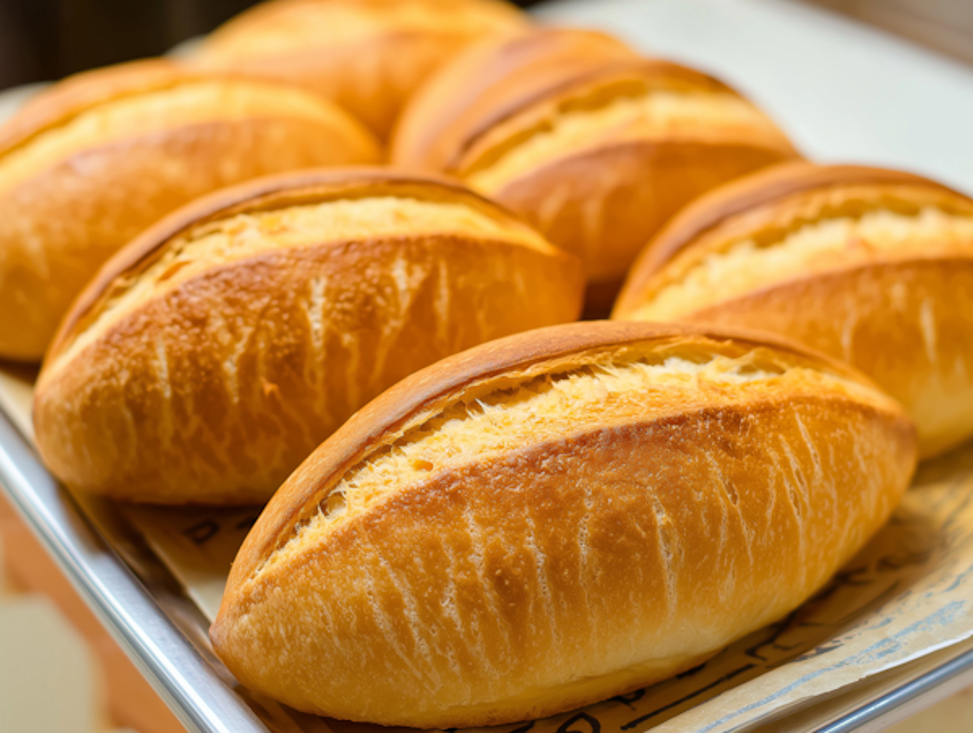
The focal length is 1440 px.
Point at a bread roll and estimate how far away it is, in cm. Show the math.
Pixel: (557, 522)
Endpoints: (211, 630), (907, 420)
Apparent size = sqrt((907 - 211)**2 + (630 - 420)**2) = 727 px
True size ~ 14.5 cm
Distance = focal length * true size / apparent size = 1440 * 14.5 / 727 = 28.7 cm
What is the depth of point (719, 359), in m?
0.314
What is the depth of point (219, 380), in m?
0.330
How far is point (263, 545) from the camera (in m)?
0.290
